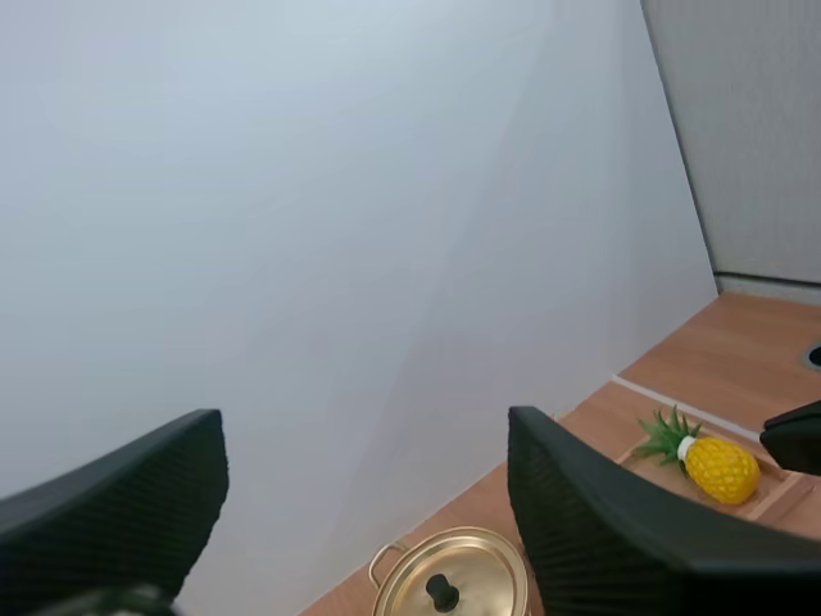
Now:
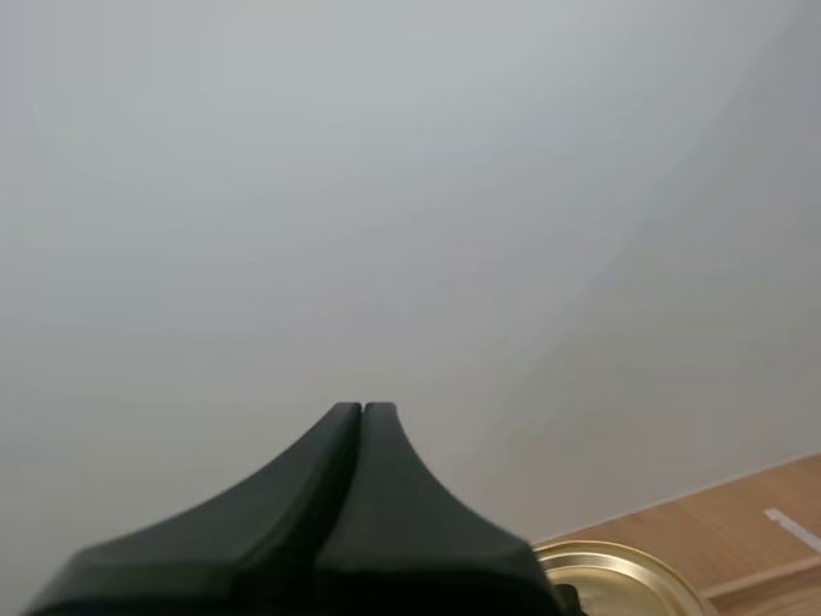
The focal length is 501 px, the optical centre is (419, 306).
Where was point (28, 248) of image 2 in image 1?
out of view
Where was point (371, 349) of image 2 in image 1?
[295, 429]
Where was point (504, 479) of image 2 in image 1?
[426, 496]
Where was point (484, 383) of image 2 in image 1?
[394, 429]
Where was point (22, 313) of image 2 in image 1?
out of view
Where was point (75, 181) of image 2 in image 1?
out of view
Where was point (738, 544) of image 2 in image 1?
hidden
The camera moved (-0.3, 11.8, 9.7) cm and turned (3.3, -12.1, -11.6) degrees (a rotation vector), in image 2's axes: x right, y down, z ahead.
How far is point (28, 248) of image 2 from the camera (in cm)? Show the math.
Match in image 1: out of view, so can't triangulate
Estimated depth ≈ 43.5 cm
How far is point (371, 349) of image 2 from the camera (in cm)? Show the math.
Match in image 1: (295, 429)
Lens distortion: small
With the camera's turn undone = (295, 429) rotated by (-3.3, 12.1, 11.6) degrees = (377, 439)
Parallax in y = 439 - 349 = 90 px
Pixels from centre = 439 - 306 = 133 px
Depth = (focal length × move down - pixels from centre × move ahead) / parallax = (501 × 11.8 - 133 × 9.7) / 90 = (5911.8 - 1290.1) / 90 = 4621.7 / 90 = 51.4 cm
